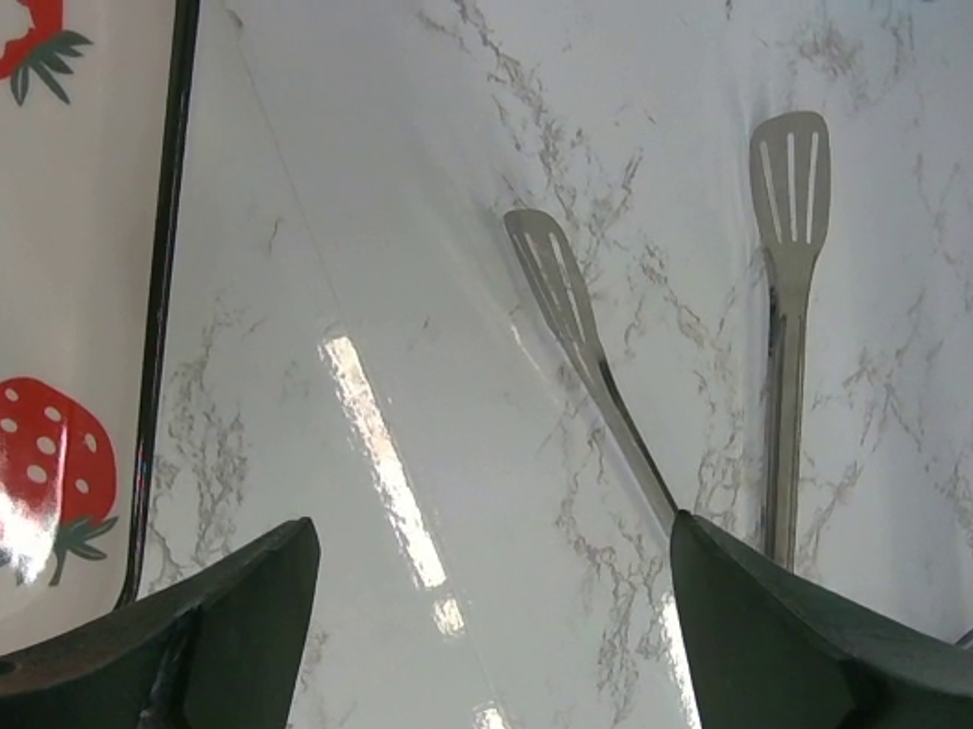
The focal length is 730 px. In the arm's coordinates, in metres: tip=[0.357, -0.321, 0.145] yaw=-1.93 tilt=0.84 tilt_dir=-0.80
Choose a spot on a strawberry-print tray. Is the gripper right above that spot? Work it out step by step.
Strawberry-print tray: at (37, 133)
Where the gripper would land: (339, 450)
Gap right in the image ≈ -0.087 m
Gap up in the image ≈ 0.100 m
Image right, in the arm's axes = (cos(yaw), sin(yaw)) = (cos(-1.93), sin(-1.93)) = (-0.352, -0.936)
Image up, in the arm's axes = (-sin(yaw), cos(yaw)) = (0.936, -0.352)
Move = gap right × image right + gap up × image up = -0.087 × (-0.352, -0.936) + 0.100 × (0.936, -0.352) = (0.124, 0.046) m
Target = tip + move = (0.357, -0.321) + (0.124, 0.046) = (0.481, -0.275) m
Distance to move = √(0.124² + 0.046²) = 0.132 m
Lined up (within 0.02 m)? 0.132 ≥ 0.02, so no
